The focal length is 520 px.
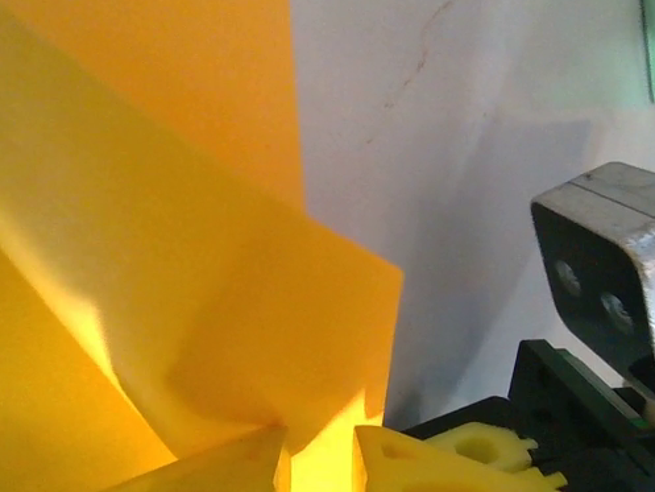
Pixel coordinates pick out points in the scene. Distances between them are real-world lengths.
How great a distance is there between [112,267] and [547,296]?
22.9 centimetres

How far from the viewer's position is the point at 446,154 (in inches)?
6.30

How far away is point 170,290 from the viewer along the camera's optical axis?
9.1 cm

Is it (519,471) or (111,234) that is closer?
(111,234)

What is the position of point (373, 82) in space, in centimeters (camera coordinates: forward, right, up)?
(12.7, 1.1, 4.0)

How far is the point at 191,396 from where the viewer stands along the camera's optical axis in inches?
3.87

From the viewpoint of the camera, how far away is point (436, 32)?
14.6 centimetres

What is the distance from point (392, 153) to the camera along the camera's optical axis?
138 millimetres

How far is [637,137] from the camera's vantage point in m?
0.355

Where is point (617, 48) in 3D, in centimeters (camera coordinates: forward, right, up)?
(28.6, 15.7, 10.7)

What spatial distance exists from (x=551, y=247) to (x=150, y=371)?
102mm

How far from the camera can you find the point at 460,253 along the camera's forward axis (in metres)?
0.178

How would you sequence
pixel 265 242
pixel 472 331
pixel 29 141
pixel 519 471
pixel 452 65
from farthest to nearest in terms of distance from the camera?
pixel 472 331 > pixel 452 65 > pixel 519 471 > pixel 265 242 > pixel 29 141

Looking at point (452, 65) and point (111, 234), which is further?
point (452, 65)

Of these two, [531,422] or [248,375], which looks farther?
[531,422]

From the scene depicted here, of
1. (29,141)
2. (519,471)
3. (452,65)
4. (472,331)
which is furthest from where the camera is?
(472,331)

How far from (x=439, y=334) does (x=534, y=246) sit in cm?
8.5

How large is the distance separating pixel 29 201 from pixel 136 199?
0.052ft

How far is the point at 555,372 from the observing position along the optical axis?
0.511 feet

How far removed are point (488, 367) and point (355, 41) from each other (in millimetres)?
148

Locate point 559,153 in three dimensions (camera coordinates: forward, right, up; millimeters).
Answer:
(240, 106, 42)

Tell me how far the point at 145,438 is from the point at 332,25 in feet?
0.302

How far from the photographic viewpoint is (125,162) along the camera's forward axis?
0.082 meters
